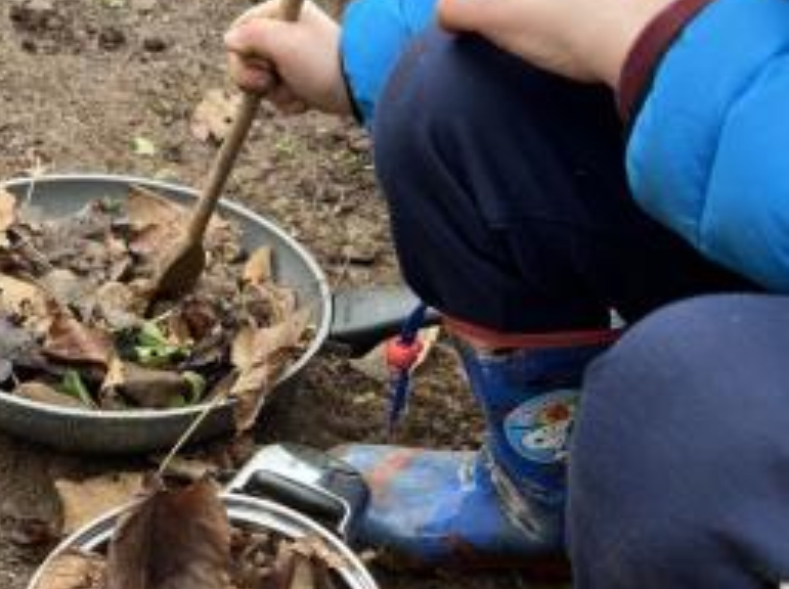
### How much distance lies between the rubber boot located at x=495, y=473 and the metal saucepan located at x=84, y=421, point to point? Roughly is fine. Tell me briefly.
About 21 centimeters, straight-line.

